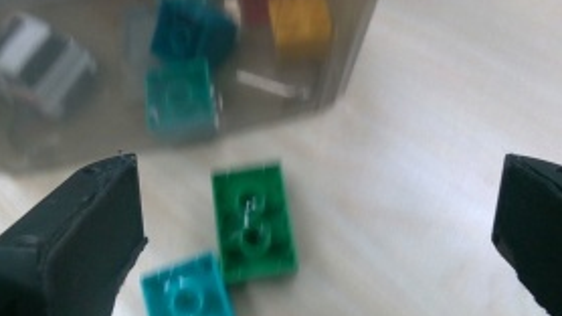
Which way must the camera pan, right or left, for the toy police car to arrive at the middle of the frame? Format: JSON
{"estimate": "left"}

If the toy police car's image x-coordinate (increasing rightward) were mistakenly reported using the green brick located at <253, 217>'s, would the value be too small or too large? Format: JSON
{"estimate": "too large"}

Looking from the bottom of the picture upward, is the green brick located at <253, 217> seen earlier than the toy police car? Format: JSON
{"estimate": "yes"}

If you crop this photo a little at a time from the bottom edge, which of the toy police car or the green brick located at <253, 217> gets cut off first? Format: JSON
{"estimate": "the green brick"}

